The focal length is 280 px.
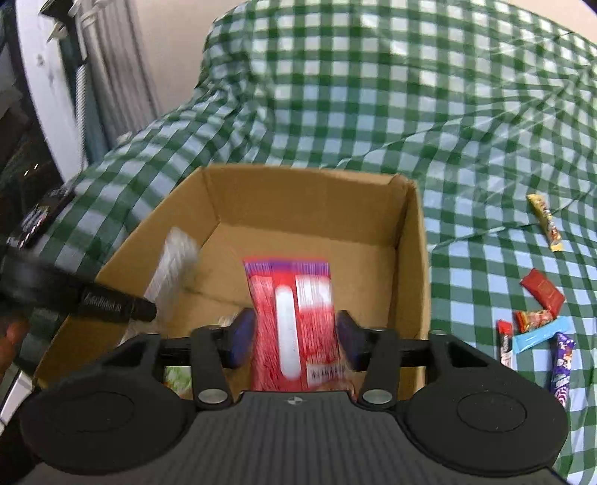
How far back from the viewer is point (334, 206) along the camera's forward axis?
338 mm

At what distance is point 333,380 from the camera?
4.70 inches

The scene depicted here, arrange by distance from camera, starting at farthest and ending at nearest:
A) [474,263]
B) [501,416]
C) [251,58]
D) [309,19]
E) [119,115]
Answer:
[119,115] > [251,58] > [309,19] > [474,263] > [501,416]

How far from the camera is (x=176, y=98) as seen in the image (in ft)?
2.696

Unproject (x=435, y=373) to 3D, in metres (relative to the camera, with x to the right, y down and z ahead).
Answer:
(0.039, 0.034, 0.065)

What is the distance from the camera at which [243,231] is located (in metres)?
0.398

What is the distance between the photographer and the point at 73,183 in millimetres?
312

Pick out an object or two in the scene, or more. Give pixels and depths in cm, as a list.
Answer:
- checked cloth [373,93]: 47.6 cm
- red packet [294,317]: 13.8 cm

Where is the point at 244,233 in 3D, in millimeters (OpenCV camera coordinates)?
(-74, -23, 394)

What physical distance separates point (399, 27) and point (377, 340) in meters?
0.587

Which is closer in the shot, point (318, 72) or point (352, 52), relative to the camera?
point (352, 52)

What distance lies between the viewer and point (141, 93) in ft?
2.445

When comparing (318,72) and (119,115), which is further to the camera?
(119,115)

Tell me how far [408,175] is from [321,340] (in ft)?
1.294

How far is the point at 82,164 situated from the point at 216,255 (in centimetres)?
56.4

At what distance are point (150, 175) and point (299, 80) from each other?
1.188 feet

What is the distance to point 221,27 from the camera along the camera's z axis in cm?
48.2

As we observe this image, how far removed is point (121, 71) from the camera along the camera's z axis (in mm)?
626
